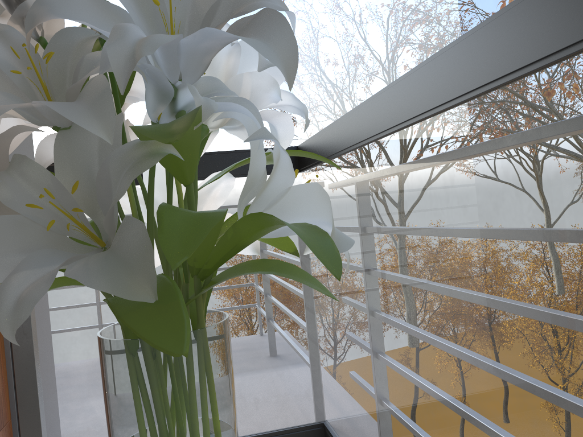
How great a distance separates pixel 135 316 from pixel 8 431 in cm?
145

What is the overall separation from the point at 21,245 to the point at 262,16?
28 cm

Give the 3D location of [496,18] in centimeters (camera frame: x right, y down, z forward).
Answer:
(26, -25, 65)

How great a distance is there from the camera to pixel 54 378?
5.50 metres

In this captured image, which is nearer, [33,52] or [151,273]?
[151,273]

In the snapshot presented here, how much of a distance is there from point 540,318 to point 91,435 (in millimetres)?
4601

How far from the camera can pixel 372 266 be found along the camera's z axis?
5225 millimetres

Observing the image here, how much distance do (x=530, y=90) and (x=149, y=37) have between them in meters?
2.51

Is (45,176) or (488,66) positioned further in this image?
(488,66)

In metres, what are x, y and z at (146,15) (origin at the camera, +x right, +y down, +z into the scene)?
(-0.13, -0.18, 0.45)

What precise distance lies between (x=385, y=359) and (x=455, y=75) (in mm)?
4404

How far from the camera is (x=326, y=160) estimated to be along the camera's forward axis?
65 cm

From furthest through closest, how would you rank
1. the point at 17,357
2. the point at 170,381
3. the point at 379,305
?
the point at 379,305, the point at 17,357, the point at 170,381

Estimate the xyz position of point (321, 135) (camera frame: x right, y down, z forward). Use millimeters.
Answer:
(87, -228, 1470)

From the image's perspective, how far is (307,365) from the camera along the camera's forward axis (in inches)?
264

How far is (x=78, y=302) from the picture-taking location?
11.6 ft

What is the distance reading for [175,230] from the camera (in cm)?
37

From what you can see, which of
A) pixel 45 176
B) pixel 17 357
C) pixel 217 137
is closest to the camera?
pixel 45 176

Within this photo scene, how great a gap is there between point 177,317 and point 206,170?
1366 millimetres

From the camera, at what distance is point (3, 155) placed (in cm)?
48

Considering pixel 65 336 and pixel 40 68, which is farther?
pixel 65 336

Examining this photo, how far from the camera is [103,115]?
1.30 feet

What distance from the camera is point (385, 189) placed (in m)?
2.98
